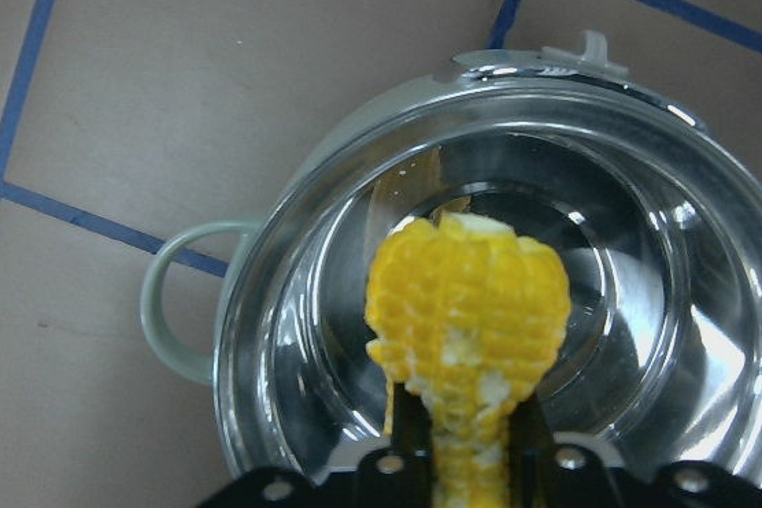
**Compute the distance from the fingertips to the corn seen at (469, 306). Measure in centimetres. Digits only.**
4.2

